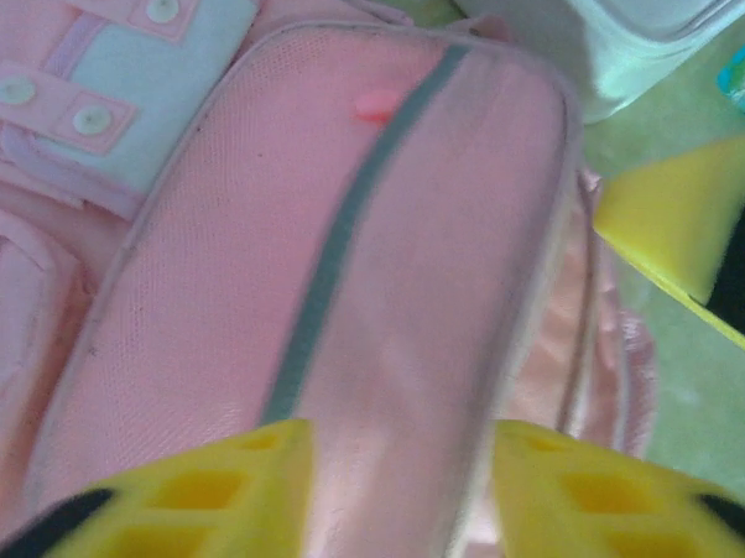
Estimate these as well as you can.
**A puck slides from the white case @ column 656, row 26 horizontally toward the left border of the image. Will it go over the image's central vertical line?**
yes

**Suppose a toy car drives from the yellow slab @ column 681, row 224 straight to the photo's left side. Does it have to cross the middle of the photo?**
yes

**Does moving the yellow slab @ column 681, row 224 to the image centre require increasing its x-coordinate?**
no

